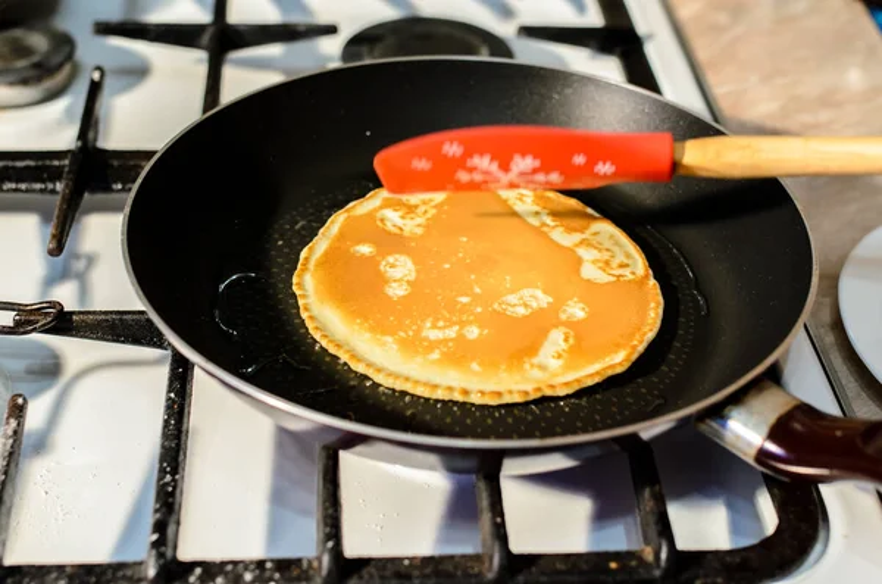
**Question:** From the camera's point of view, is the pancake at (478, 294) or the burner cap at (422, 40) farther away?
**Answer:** The burner cap is farther.

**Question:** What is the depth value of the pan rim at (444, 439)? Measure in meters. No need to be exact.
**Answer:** 0.41 m or so.

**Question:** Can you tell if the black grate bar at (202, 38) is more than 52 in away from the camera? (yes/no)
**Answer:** No.

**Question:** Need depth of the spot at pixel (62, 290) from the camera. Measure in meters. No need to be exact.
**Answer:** Roughly 0.51 m from the viewpoint.

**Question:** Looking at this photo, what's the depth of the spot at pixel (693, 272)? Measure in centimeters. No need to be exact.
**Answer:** I'd say 54 cm.

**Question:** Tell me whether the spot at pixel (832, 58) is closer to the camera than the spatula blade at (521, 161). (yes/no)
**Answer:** No.

